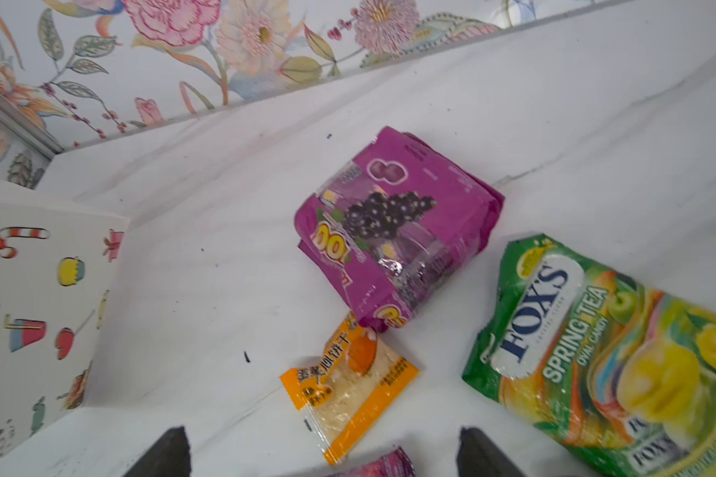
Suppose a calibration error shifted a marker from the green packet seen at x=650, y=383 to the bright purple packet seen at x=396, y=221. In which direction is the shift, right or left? left
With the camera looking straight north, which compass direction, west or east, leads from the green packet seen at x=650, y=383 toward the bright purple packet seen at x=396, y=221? west
